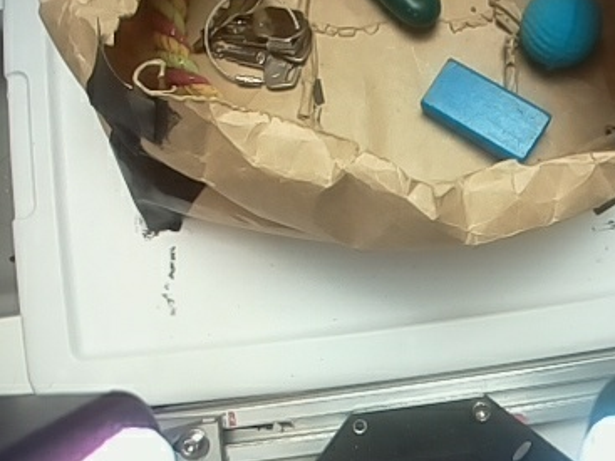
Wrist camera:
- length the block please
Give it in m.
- 0.060 meters
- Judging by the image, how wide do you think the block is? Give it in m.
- 0.032 meters
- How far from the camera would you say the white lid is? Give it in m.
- 0.283 meters
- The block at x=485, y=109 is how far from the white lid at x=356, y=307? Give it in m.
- 0.119 meters
